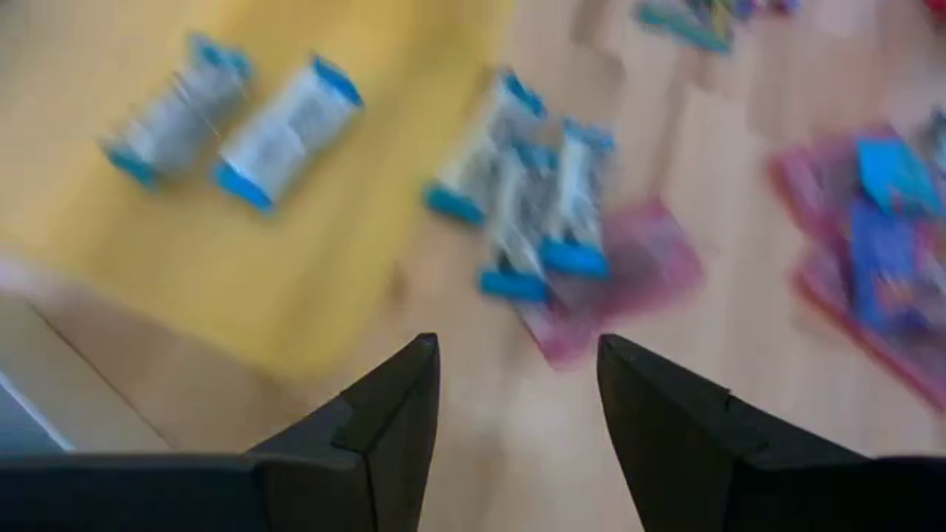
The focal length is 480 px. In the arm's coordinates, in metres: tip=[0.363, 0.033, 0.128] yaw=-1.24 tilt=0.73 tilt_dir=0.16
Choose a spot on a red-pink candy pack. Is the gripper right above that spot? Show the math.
Red-pink candy pack: at (655, 266)
Going straight down, the gripper lands at: (459, 406)
Error right in the image ≈ 0.109 m
Error up in the image ≈ 0.076 m
Image right, in the arm's axes = (cos(yaw), sin(yaw)) = (cos(-1.24), sin(-1.24)) = (0.325, -0.946)
Image up, in the arm's axes = (-sin(yaw), cos(yaw)) = (0.946, 0.325)
Move = error right × image right + error up × image up = 0.109 × (0.325, -0.946) + 0.076 × (0.946, 0.325) = (0.107, -0.078) m
Goal = tip + move = (0.363, 0.033) + (0.107, -0.078) = (0.470, -0.045) m
Distance to move = √(0.107² + (-0.078)²) = 0.132 m
Lined up (within 0.02 m)? 0.132 ≥ 0.02, so no
